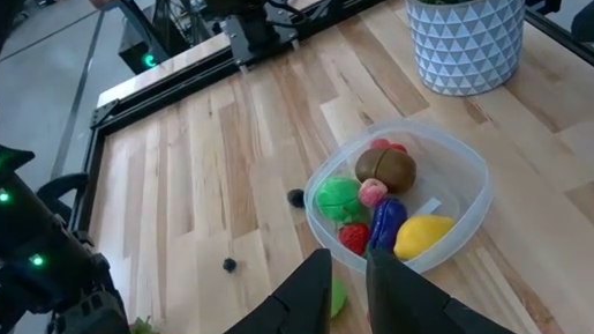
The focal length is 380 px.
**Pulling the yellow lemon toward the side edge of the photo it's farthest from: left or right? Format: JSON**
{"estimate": "left"}

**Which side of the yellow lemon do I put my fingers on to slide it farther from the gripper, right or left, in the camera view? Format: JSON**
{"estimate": "left"}

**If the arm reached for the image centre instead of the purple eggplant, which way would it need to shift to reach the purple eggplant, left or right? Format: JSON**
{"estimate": "right"}

